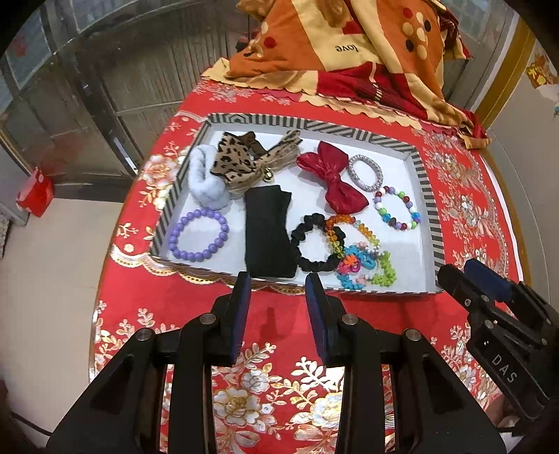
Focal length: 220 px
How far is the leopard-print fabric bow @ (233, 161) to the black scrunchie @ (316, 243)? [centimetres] 12.7 centimeters
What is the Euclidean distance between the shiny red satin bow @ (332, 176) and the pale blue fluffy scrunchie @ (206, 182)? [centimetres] 14.7 centimeters
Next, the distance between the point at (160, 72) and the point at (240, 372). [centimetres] 92.6 centimeters
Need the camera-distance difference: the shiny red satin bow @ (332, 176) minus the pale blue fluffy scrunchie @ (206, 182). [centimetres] 4.0 centimeters
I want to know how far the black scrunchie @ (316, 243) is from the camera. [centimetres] 24.0 centimeters
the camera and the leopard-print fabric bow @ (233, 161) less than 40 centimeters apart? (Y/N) Y
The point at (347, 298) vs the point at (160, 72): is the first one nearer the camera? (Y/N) Y
